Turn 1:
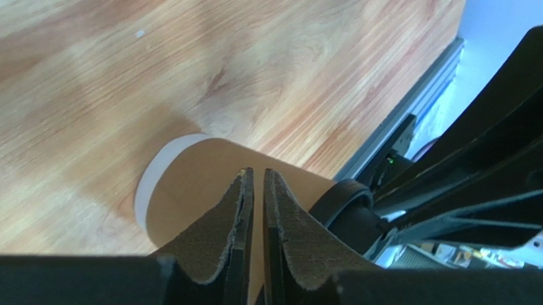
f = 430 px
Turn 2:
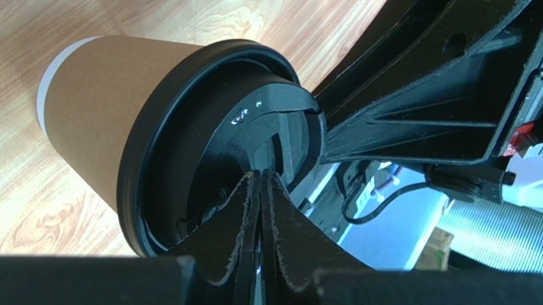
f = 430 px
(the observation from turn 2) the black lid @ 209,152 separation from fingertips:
3.0 centimetres
